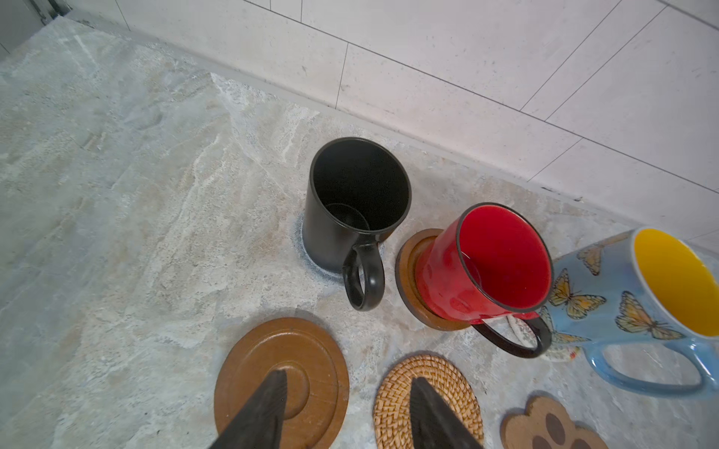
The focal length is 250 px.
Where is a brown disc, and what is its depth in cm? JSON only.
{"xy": [290, 345], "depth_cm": 22.7}
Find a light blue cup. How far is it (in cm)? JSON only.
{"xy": [635, 290], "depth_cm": 19.2}
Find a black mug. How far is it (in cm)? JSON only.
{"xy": [355, 167], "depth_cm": 23.2}
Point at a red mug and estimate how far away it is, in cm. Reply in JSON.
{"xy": [483, 272], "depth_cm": 27.9}
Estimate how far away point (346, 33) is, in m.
0.306
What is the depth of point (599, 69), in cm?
27.6
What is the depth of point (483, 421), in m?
0.246
